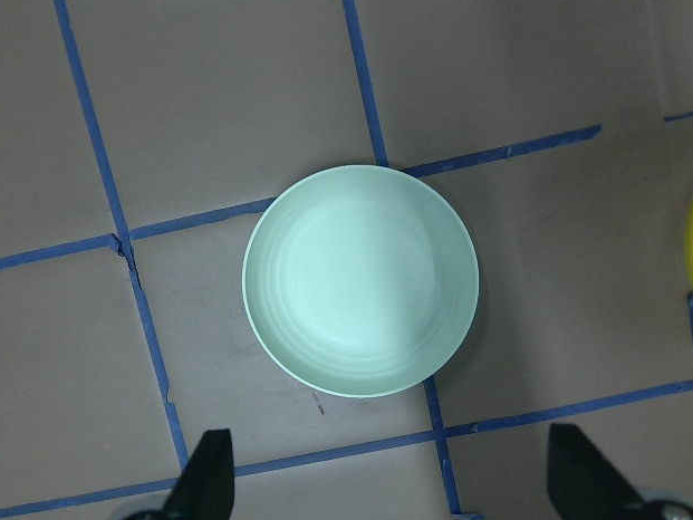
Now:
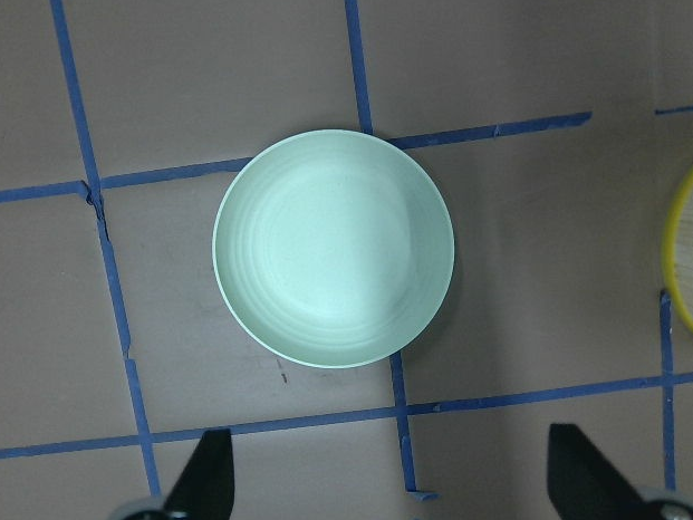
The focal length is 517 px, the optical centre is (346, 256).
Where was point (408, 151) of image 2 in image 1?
[424, 178]
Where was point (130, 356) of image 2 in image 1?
[169, 400]
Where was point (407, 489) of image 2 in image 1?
[452, 512]
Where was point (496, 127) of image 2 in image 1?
[507, 148]
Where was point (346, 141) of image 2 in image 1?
[363, 175]
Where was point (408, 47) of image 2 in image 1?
[416, 79]
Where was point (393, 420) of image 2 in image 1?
[432, 443]
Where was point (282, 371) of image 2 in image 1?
[319, 403]
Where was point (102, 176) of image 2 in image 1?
[130, 228]
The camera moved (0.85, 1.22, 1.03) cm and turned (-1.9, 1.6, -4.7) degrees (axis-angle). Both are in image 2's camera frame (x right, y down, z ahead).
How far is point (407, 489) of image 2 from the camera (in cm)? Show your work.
Match in image 1: (452, 512)
Lens distortion: small
Corrected for the turn = (452, 512) rotated by (1.9, -1.6, 4.7) degrees = (415, 497)
Disparity in x = 415 - 407 = 8 px, too small to triangulate
Depth by eye ~ 49.2 cm
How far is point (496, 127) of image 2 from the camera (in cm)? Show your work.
Match in image 1: (507, 148)
Lens distortion: small
Corrected for the turn = (507, 148) rotated by (1.9, -1.6, 4.7) degrees = (501, 144)
Disparity in y = 144 - 127 = 17 px
Pixels from centre = 144 - 256 = -112 px
Depth = (focal length * move down - pixels from centre * move ahead) / disparity = (517 * 1.22 - (-112) * 1.03) / 17 = (630.74 - (-115.36)) / 17 = 746.1 / 17 = 43.9 cm
